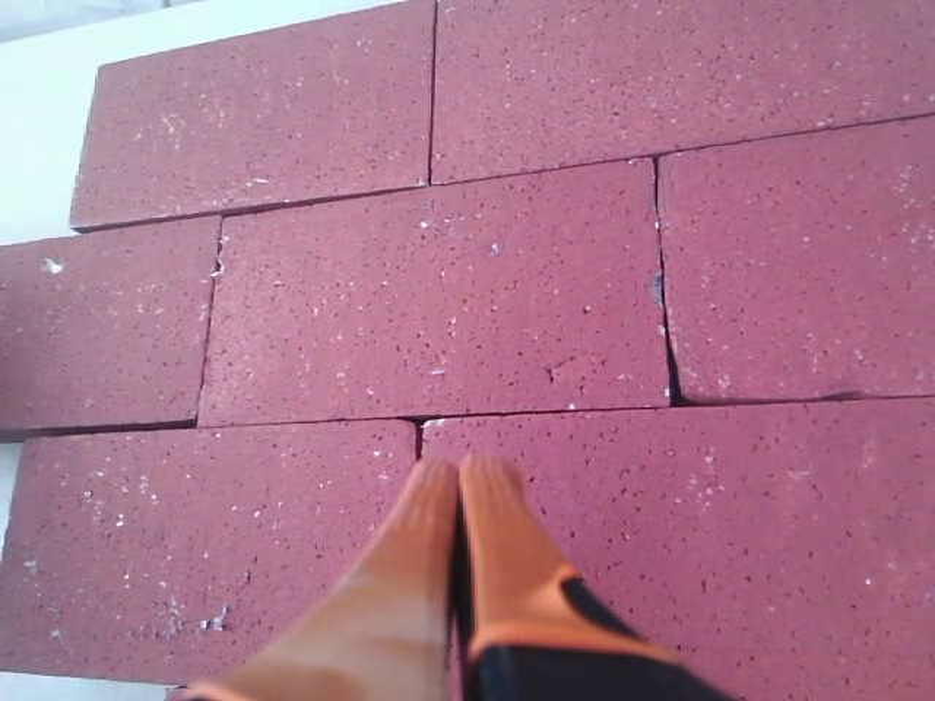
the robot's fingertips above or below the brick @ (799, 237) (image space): below
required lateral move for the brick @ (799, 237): right
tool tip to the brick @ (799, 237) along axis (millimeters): 197
